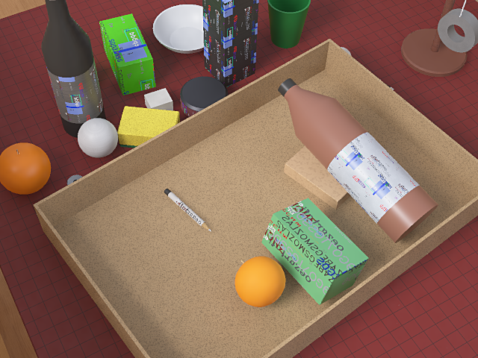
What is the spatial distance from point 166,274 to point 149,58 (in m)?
0.401

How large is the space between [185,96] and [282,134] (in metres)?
0.184

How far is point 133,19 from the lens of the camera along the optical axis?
4.309 ft

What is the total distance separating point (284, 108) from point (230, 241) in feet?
0.971

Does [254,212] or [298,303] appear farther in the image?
[254,212]

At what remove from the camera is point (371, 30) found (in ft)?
4.638

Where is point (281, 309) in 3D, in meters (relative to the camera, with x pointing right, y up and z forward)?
(0.063, -0.192, 1.050)

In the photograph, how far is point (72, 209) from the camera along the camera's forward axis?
1.128 m

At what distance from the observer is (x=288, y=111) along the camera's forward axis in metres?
1.280

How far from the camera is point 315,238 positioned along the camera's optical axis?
3.391 ft

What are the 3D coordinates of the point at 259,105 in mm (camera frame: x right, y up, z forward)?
(37, 132, 1280)

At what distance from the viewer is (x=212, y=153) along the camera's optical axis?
4.003ft

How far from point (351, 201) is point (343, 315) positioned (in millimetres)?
211

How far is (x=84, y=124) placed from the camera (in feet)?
3.876

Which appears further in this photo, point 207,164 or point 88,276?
point 207,164

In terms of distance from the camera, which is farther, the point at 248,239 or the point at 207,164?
the point at 207,164

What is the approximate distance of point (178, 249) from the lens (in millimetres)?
1107

